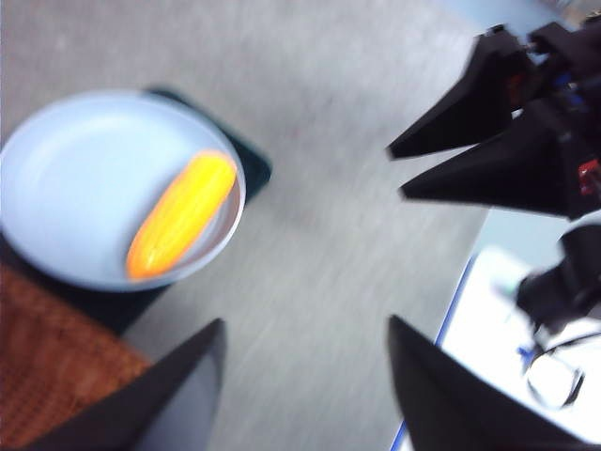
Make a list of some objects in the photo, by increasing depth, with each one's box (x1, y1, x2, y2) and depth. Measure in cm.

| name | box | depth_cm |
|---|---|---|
| brown wicker basket | [0, 264, 148, 447] | 29.1 |
| black tray | [0, 86, 271, 334] | 34.9 |
| yellow corn cob | [126, 150, 236, 278] | 37.6 |
| white plate | [0, 91, 245, 291] | 39.8 |

